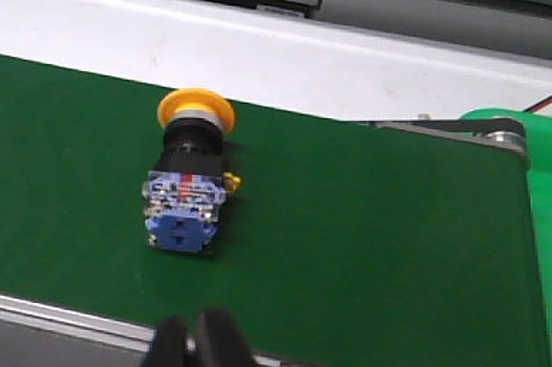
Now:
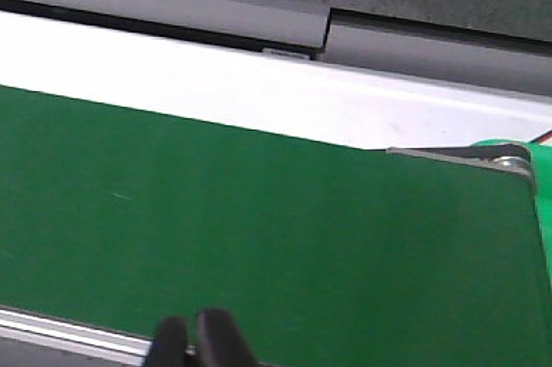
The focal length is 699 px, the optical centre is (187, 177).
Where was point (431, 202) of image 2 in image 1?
[423, 180]
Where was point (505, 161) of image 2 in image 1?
[499, 136]
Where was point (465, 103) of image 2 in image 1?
[462, 65]
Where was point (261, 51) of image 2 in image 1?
[254, 8]
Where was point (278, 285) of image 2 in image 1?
[265, 267]
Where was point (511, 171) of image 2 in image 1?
[504, 147]
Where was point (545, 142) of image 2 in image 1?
[540, 111]
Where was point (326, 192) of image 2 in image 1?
[317, 169]
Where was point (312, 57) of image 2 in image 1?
[306, 15]
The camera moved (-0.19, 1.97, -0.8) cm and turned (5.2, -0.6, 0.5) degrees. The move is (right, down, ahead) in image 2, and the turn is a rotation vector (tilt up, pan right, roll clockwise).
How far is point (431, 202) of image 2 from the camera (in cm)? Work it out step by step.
In image 1: (423, 180)
Lens distortion: small
With the camera's turn undone = (423, 180) rotated by (-5.2, 0.6, -0.5) degrees = (433, 242)
Disparity in y = 242 − 202 = 40 px
Pixels from centre = 242 − 177 = 65 px
Depth = (focal length × move down − pixels from centre × move ahead) / disparity = (699 × 1.97 − 65 × (-0.8)) / 40 = (1377.03 − (-52)) / 40 = 1429.03 / 40 = 35.7 cm
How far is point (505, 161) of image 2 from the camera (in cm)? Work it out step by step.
In image 1: (499, 136)
Lens distortion: small
With the camera's turn undone = (499, 136) rotated by (-5.2, 0.6, -0.5) degrees = (507, 197)
Disparity in y = 197 − 161 = 36 px
Pixels from centre = 197 − 177 = 20 px
Depth = (focal length × move down − pixels from centre × move ahead) / disparity = (699 × 1.97 − 20 × (-0.8)) / 36 = (1377.03 − (-16)) / 36 = 1393.03 / 36 = 38.7 cm
